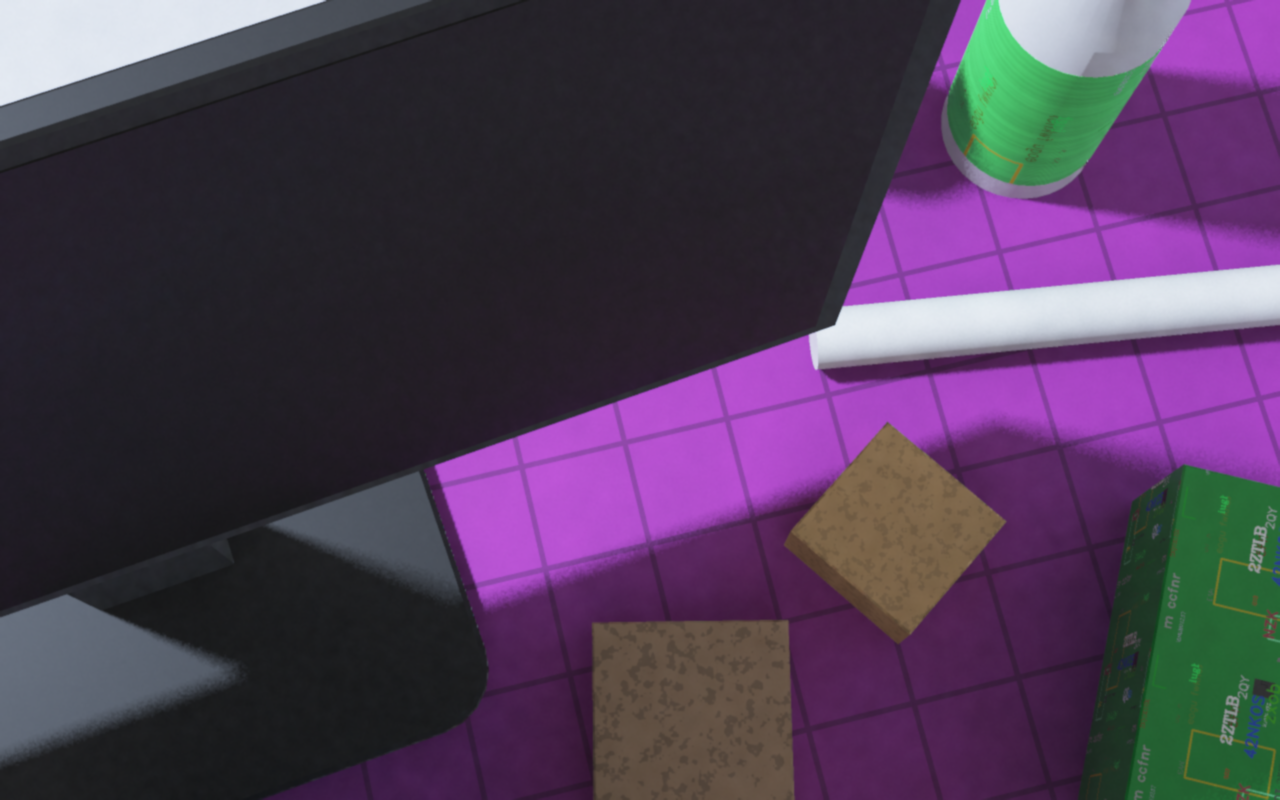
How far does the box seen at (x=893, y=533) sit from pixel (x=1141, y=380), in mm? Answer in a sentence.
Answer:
The segment joining pixel (x=1141, y=380) and the box seen at (x=893, y=533) has a length of 135 mm.
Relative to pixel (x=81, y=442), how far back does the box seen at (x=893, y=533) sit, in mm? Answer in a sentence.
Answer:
The camera's distance to the box seen at (x=893, y=533) is greater than its distance to pixel (x=81, y=442) by 220 mm.
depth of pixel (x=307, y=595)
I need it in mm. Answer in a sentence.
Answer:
In camera coordinates, pixel (x=307, y=595) has a depth of 721 mm.
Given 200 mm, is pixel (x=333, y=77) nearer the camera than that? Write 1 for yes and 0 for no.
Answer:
0
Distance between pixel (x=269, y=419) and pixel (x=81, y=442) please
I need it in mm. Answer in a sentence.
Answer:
A straight line from pixel (x=269, y=419) to pixel (x=81, y=442) would be 58 mm long.
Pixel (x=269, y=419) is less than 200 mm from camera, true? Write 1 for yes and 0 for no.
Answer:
0
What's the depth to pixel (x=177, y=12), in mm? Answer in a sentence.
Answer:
The distance between the lens and pixel (x=177, y=12) is 1684 mm.
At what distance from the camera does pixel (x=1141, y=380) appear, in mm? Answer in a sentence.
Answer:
The camera sees pixel (x=1141, y=380) at a depth of 756 mm.
